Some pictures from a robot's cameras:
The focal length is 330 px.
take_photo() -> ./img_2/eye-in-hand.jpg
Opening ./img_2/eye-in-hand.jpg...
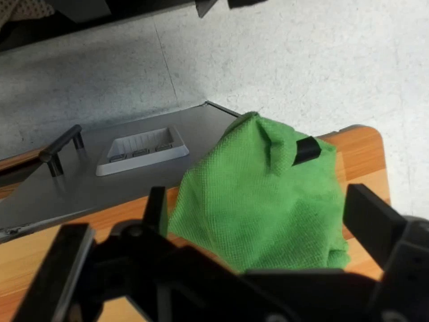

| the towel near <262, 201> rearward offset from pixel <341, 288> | 176 mm. |
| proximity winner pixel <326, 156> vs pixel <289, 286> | Pixel <289, 286>. |
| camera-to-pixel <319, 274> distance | 97 mm. |
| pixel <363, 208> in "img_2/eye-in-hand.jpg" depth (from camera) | 146 mm. |
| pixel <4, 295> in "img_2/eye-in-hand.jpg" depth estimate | 277 mm. |
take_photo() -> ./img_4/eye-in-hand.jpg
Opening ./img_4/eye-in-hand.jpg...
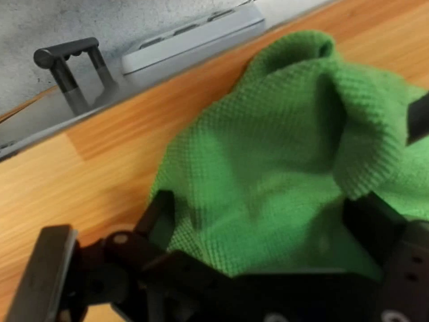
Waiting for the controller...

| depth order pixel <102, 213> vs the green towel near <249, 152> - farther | Pixel <102, 213>. |
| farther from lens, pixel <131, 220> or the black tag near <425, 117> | Pixel <131, 220>. |
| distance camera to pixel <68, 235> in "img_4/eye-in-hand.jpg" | 105 mm. |
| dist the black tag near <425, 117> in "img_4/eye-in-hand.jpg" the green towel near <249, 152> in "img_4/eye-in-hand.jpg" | 67 mm. |
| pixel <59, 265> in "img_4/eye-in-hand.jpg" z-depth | 93 mm. |
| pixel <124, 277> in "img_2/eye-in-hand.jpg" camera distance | 112 mm. |
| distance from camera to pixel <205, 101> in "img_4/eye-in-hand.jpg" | 138 mm. |
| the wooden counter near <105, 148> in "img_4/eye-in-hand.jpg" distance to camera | 142 mm. |
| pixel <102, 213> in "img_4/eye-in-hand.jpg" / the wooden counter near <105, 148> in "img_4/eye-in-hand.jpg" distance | 34 mm. |
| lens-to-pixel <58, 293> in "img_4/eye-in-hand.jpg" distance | 83 mm. |
